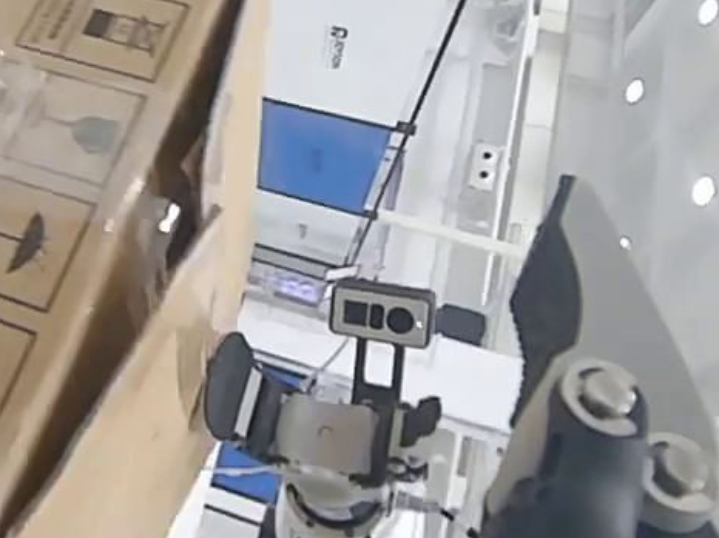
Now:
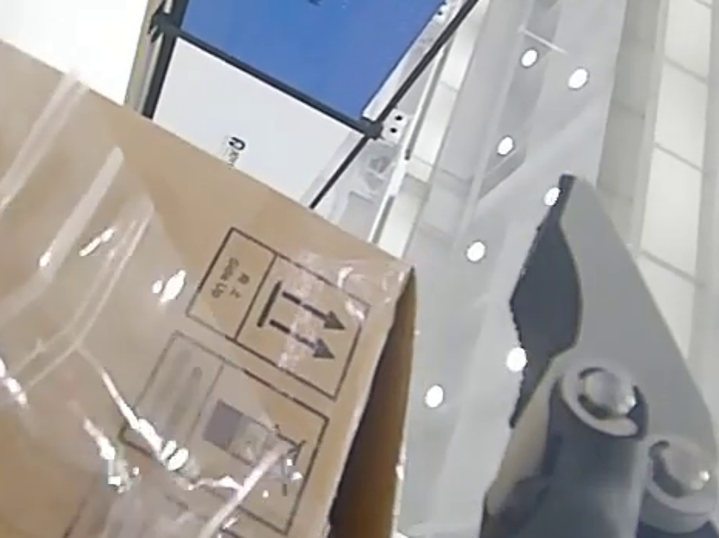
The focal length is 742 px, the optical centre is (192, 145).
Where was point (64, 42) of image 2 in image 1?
out of view
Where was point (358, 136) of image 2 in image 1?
out of view
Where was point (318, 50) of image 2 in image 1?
out of view
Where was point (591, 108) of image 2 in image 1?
out of view
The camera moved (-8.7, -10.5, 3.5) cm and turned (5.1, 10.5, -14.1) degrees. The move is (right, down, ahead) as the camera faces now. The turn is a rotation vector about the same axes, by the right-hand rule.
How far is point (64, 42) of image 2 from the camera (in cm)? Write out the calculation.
In image 1: out of view, so can't triangulate
Depth by eye ≈ 33.6 cm
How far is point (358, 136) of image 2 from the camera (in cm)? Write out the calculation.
In image 1: out of view, so can't triangulate
Depth by eye ≈ 341.9 cm
